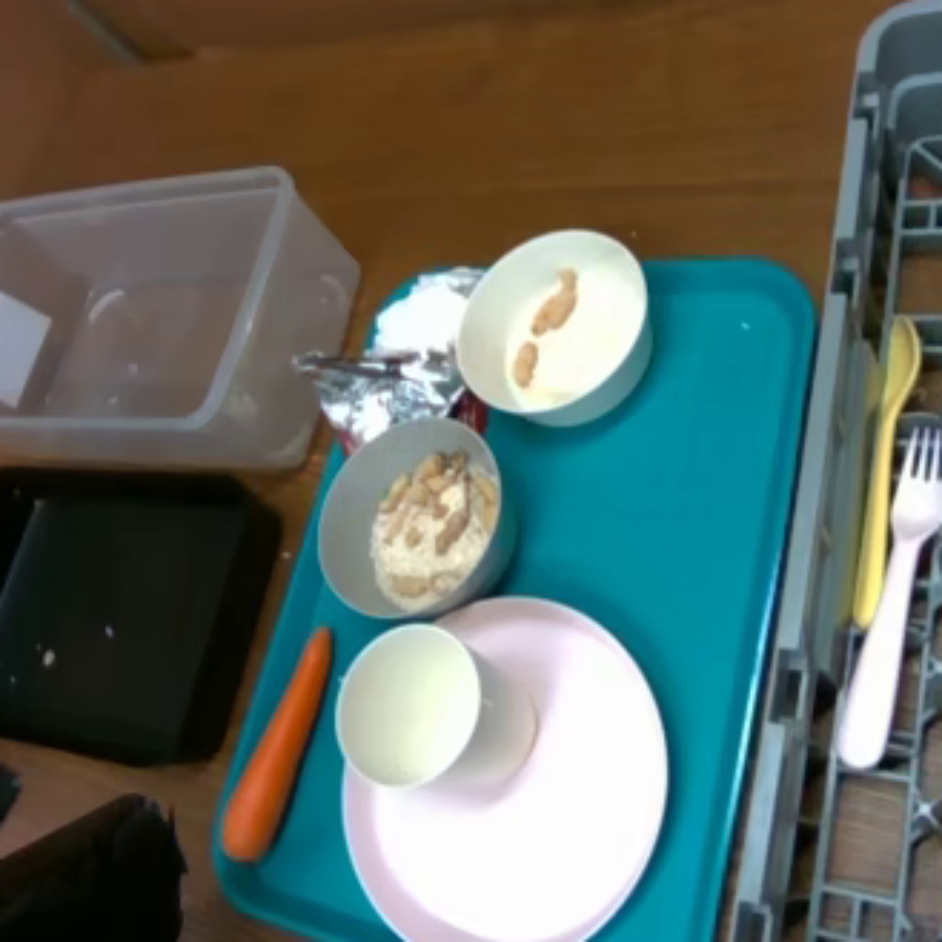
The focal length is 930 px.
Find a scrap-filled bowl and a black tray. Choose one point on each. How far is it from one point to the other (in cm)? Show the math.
Scrap-filled bowl: at (419, 516), depth ≈ 56.0 cm
Black tray: at (81, 654), depth ≈ 64.6 cm
Offset in the image plane ≈ 27.3 cm
Depth offset = 64.6 − 56.0 = 8.6 cm
Distance = √(offset in the image plane² + depth offset²) = √(27.3² + 8.6²) = 28.6 cm
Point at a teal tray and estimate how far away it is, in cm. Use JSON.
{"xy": [654, 488], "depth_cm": 52.2}
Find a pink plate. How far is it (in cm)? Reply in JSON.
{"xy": [499, 871], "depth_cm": 47.6}
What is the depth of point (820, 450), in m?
0.39
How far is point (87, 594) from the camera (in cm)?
66.5
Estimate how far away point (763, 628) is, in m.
0.46
